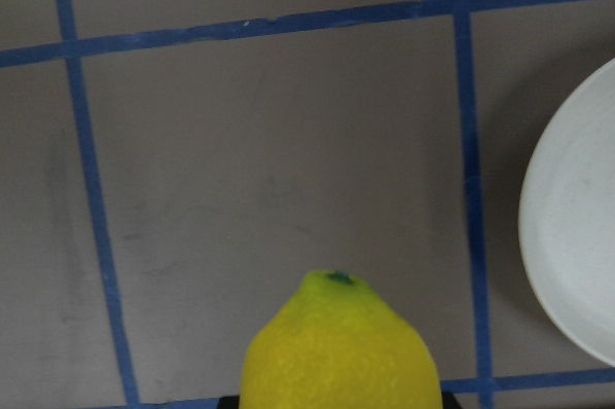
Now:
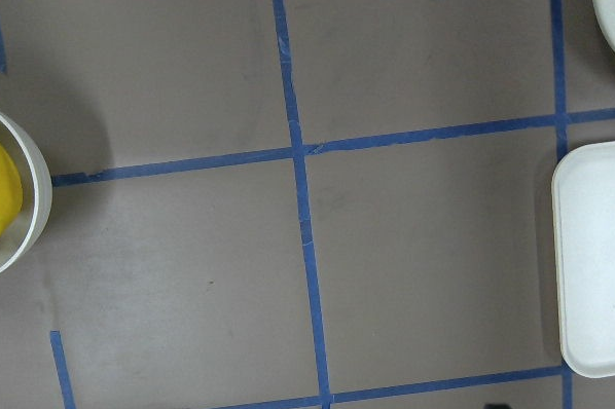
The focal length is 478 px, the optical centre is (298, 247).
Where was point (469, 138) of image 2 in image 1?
hidden
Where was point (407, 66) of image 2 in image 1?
[273, 313]
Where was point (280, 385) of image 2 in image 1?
out of view
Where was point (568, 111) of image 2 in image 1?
[494, 376]
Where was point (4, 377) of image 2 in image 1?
out of view
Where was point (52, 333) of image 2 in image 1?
out of view
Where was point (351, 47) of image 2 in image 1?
[197, 289]
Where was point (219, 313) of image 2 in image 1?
out of view
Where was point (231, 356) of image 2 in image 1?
out of view
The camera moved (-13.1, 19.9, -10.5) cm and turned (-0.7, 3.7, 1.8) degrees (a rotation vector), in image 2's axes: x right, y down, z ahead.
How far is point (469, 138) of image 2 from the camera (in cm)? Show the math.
In image 1: hidden, so can't triangulate
Estimated depth ≈ 43.0 cm
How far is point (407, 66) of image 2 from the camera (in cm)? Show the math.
In image 1: (273, 313)
Lens distortion: small
Corrected for the turn = (273, 313) rotated by (0.7, -3.7, -1.8) degrees = (244, 309)
Parallax in y = 309 − 66 = 243 px
Pixels from centre = 309 − 247 = 62 px
Depth = (focal length × move down − pixels from centre × move ahead) ÷ parallax = (478 × 19.9 − 62 × (-10.5)) ÷ 243 = (9512.2 − (-651)) ÷ 243 = 10163.2 ÷ 243 = 41.8 cm
